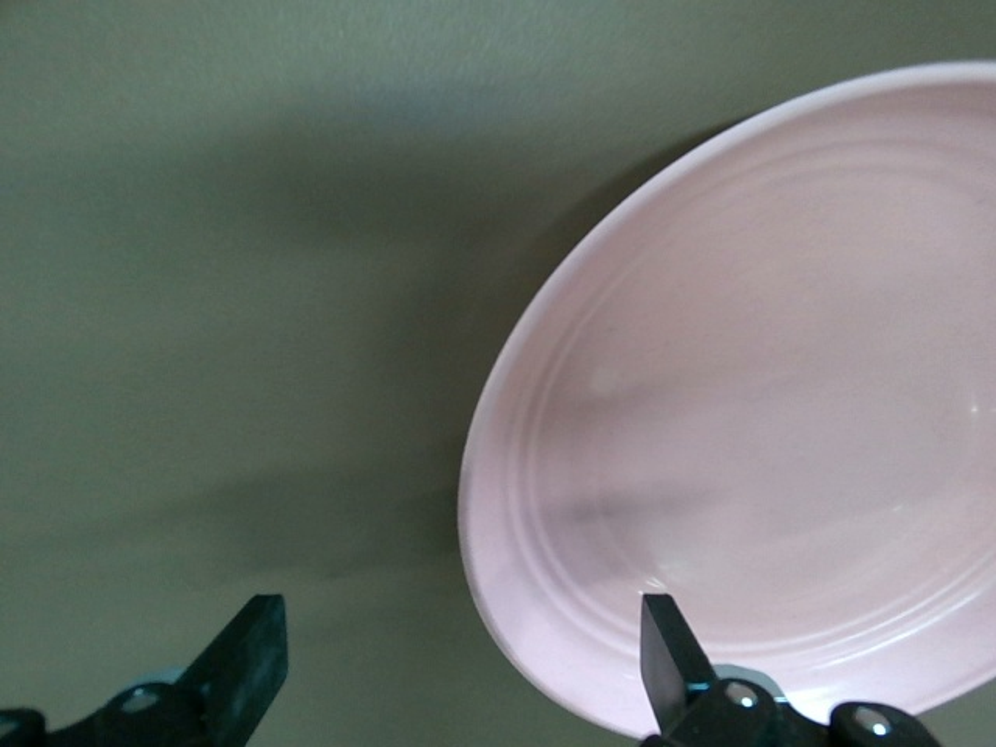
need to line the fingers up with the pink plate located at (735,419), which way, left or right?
right
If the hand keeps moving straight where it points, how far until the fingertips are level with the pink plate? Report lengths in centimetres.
approximately 0.5 cm
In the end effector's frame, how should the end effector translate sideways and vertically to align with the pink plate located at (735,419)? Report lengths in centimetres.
7.4 cm to the right; 5.1 cm up
